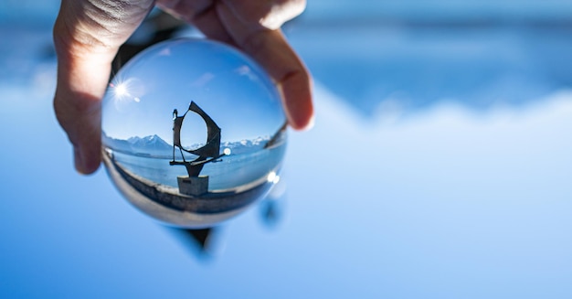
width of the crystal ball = 8 centimeters
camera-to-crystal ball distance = 34 centimeters
